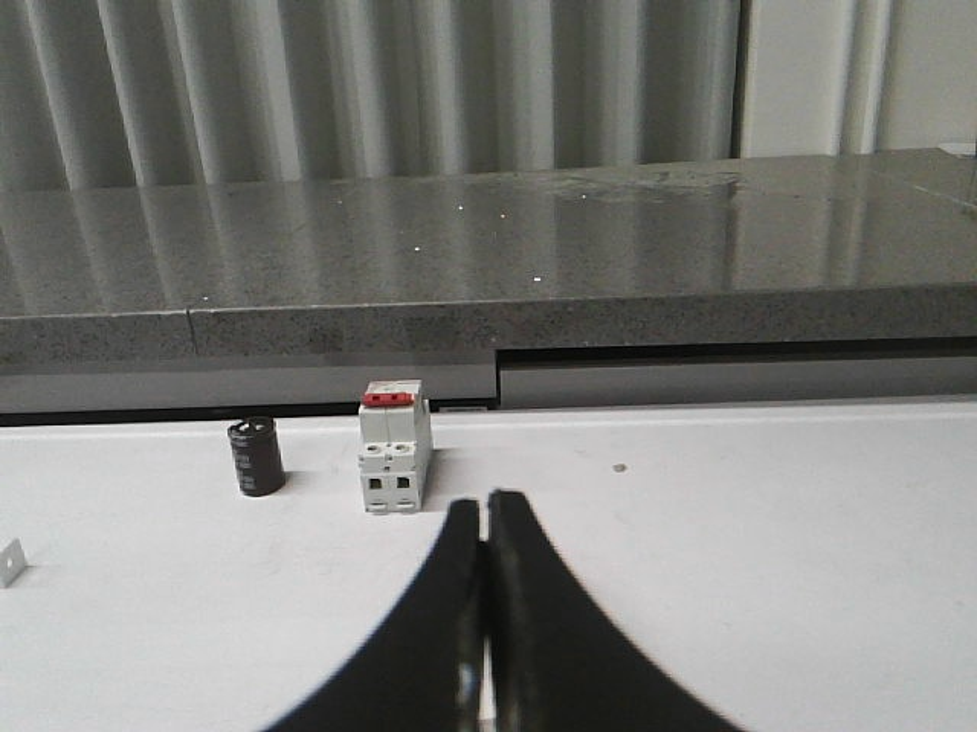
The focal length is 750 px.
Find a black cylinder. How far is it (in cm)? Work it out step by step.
Pixel: (252, 435)
Edge pixels: (249, 418), (264, 495)
Size in the image = √((264 − 249)² + (495 − 418)²) = 78 px
True size ≈ 5.1 cm
Distance = focal length × true size ÷ size in the image = 750 × 5.1 ÷ 78 = 49.0 cm
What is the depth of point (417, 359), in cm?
57.7
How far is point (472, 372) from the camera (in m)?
0.585
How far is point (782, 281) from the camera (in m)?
0.551
